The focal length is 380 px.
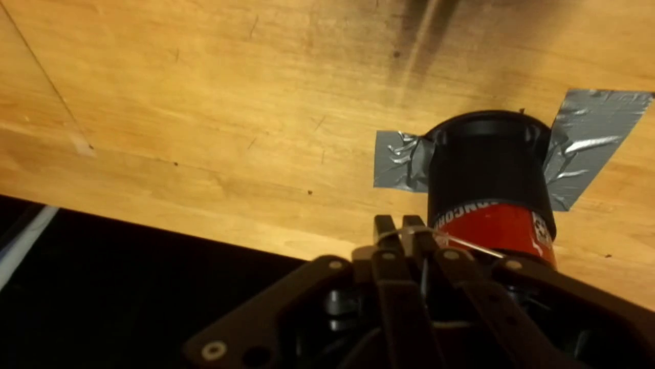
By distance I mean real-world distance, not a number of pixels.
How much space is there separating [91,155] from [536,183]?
39.8 cm

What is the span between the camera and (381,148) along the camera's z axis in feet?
0.986

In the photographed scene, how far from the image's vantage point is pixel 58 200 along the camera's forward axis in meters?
0.466

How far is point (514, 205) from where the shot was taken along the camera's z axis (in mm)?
223

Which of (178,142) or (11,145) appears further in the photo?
(11,145)

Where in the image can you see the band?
(472, 245)

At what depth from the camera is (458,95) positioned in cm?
25.1

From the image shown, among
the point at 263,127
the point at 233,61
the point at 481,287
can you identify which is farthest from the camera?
the point at 263,127

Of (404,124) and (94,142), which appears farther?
(94,142)

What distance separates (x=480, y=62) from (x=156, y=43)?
215 mm

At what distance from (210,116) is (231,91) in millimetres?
37

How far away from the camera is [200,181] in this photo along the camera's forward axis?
379mm

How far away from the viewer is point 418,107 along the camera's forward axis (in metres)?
0.264

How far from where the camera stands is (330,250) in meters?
0.441

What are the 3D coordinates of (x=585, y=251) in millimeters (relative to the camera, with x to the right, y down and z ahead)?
(247, 63, 362)

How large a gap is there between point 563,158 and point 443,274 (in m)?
0.217

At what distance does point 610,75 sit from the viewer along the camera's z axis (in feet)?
0.730

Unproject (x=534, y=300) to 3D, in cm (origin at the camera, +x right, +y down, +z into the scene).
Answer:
(6.0, 3.3, 11.0)
